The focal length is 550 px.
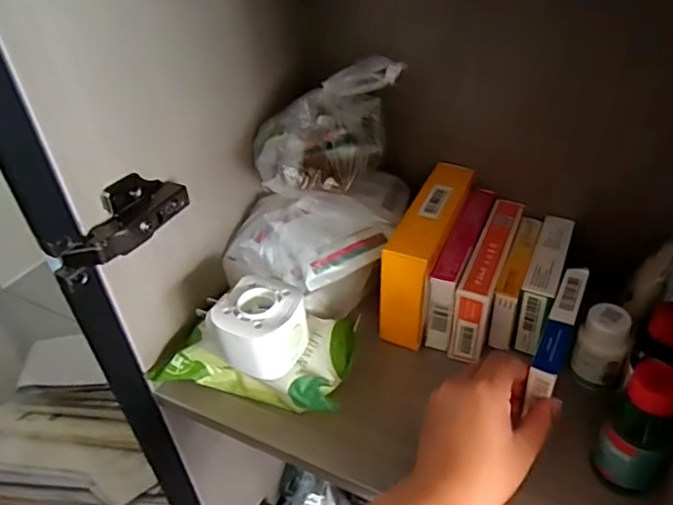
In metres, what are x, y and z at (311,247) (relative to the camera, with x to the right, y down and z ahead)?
(-0.018, -0.005, 0.448)

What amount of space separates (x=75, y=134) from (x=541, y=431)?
33.7 centimetres

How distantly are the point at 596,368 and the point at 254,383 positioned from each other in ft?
0.849

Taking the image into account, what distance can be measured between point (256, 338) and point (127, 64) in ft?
0.628

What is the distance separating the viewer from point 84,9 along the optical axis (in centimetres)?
31.8

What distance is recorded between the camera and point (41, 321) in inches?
55.81

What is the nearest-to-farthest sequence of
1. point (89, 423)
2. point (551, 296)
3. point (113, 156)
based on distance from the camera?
1. point (113, 156)
2. point (551, 296)
3. point (89, 423)

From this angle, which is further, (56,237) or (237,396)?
(237,396)

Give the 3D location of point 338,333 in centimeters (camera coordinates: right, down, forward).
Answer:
(0.3, 6.3, 44.3)

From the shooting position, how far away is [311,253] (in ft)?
1.465

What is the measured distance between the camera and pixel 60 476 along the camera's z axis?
0.777 m

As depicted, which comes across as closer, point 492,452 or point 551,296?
point 492,452

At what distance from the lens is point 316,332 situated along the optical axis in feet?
1.413

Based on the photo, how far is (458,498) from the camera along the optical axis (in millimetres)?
314

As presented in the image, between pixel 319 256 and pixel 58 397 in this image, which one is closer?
pixel 319 256

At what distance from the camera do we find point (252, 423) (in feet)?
1.564

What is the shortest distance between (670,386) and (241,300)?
283 millimetres

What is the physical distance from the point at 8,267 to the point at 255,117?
1.055 m

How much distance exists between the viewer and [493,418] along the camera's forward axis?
328 mm

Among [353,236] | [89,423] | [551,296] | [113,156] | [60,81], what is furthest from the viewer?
[89,423]

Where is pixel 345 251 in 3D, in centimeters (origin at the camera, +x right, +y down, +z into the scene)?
(0.9, -0.2, 45.3)

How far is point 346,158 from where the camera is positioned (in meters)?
0.433

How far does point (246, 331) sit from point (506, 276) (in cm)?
20.8
